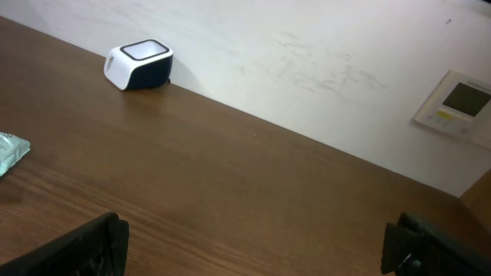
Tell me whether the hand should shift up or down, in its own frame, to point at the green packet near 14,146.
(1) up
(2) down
(2) down
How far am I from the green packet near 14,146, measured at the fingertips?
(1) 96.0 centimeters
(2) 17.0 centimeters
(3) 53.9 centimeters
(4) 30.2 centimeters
(4) 30.2 centimeters
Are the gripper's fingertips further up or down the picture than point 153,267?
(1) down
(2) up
(2) up
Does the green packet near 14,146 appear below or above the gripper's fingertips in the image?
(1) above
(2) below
(1) above
